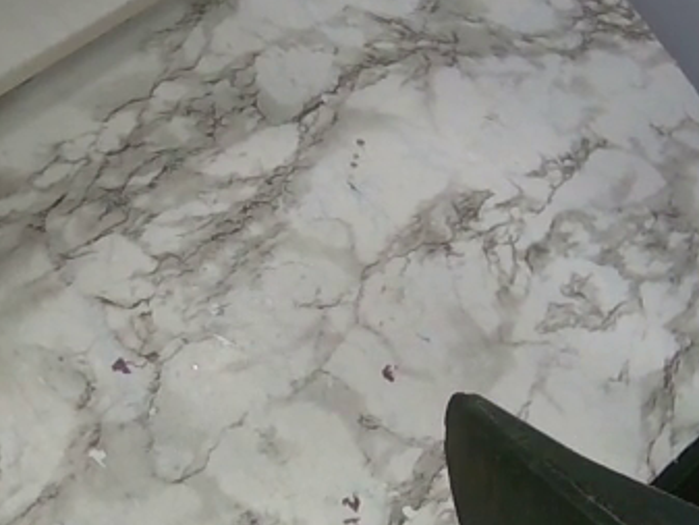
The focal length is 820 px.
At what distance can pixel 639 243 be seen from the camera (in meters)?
0.621

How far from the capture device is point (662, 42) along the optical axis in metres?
0.798

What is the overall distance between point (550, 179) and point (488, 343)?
0.517 ft

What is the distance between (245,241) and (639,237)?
0.318 meters

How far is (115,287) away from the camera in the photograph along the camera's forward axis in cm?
40.1

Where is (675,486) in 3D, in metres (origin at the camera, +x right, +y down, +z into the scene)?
(0.200, 0.139, 0.524)

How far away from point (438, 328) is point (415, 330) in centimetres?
1.7

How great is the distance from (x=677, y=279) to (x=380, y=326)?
26.8 centimetres

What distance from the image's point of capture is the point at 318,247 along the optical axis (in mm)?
476

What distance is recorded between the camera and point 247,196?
46.8cm

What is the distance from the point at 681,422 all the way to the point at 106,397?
0.380 m

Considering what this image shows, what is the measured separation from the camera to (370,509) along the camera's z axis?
16.40 inches

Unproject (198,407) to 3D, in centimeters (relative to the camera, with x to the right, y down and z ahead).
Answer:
(-7.5, 7.2, 39.4)

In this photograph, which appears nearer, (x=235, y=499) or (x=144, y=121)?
(x=235, y=499)

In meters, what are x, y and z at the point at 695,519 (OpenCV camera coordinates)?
(0.038, 0.028, 0.093)

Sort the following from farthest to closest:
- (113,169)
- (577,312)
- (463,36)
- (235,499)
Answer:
(463,36)
(577,312)
(113,169)
(235,499)

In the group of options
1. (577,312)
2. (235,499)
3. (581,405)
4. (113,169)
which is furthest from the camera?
(577,312)

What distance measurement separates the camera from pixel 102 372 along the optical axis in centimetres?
37.7

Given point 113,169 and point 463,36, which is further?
point 463,36

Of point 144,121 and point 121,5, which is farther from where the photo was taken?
point 144,121

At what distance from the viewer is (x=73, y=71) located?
1.470ft

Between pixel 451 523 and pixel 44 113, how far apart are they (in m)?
0.310

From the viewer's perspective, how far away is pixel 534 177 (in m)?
0.599
